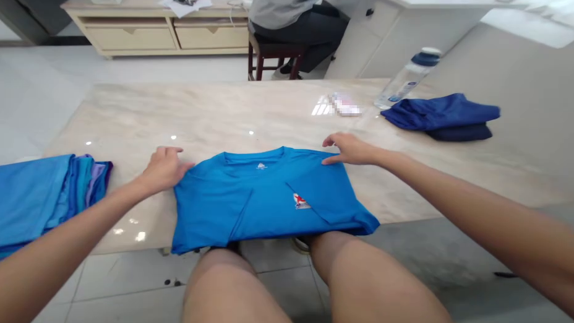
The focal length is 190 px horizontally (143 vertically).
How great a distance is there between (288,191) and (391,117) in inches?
19.20

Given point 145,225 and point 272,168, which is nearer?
point 145,225

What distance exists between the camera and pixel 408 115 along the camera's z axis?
0.655m

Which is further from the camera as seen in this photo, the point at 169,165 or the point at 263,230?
the point at 263,230

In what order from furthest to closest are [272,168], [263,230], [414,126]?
[414,126] > [272,168] > [263,230]

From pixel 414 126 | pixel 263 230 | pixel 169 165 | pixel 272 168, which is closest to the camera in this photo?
pixel 169 165

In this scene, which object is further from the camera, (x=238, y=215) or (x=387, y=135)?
(x=387, y=135)

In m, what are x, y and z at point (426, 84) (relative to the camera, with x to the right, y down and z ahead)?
(0.573, -0.433, 0.882)

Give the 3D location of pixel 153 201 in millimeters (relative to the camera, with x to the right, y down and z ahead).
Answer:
(-286, 115, 381)

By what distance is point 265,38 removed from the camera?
0.924 m

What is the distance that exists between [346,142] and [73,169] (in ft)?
1.914

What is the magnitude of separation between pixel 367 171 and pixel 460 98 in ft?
1.577

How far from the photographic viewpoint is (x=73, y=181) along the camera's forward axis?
1.075 feet

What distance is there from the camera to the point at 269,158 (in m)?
0.498

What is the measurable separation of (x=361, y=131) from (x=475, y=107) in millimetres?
323

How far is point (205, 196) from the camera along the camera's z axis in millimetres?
410

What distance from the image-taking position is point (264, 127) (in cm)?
58.9

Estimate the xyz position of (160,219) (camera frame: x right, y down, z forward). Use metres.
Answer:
(-0.259, 0.157, 0.366)

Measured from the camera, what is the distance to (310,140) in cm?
58.0

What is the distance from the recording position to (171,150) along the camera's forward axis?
387 millimetres

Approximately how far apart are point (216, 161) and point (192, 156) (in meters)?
0.066

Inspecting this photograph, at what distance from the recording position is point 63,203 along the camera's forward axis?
305 mm

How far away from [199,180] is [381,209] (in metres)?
0.425
